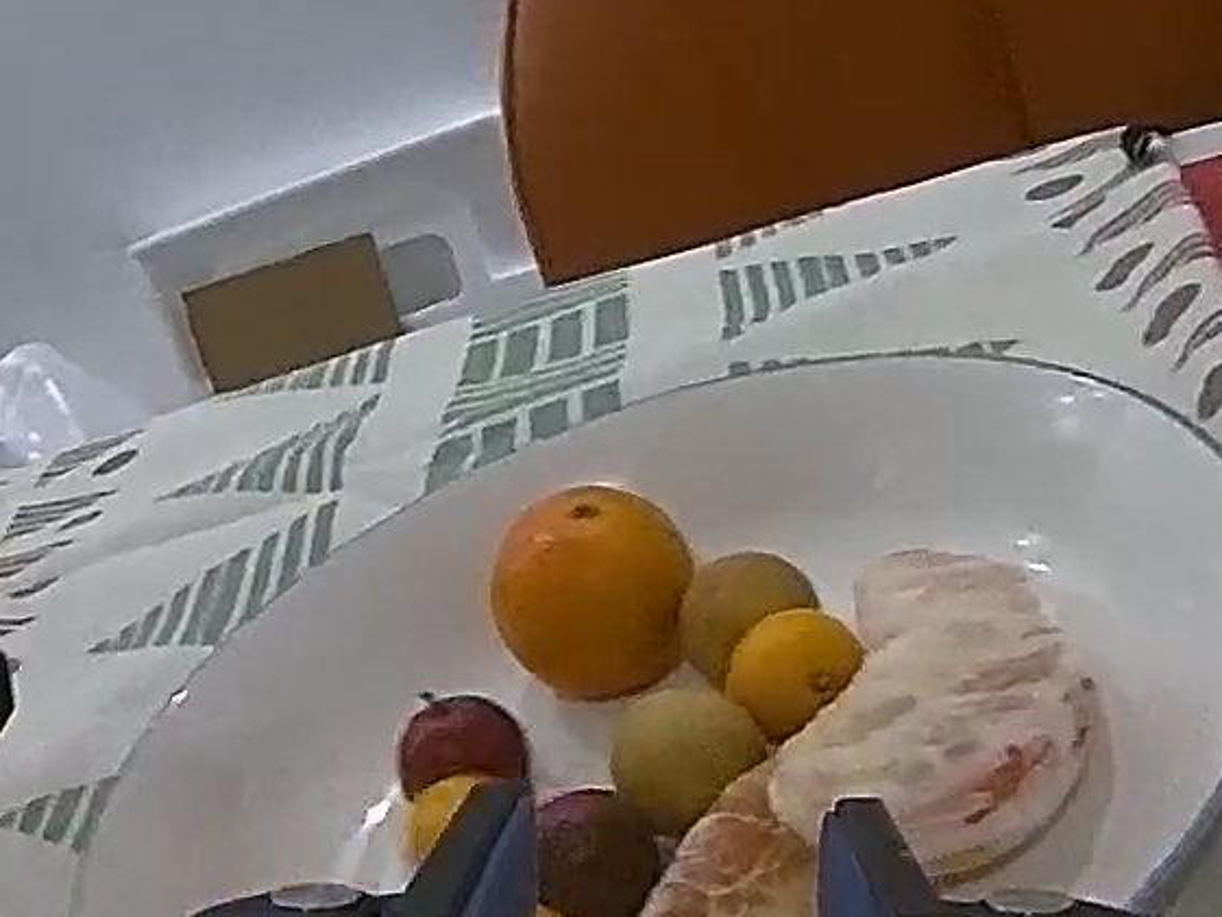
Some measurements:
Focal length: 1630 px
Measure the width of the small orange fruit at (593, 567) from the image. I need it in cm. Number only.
3.8

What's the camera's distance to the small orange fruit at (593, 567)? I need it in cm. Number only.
31.0

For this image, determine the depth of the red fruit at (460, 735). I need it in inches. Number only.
11.4

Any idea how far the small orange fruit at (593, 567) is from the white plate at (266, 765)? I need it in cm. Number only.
7.5

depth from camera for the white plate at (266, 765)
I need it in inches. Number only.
12.0

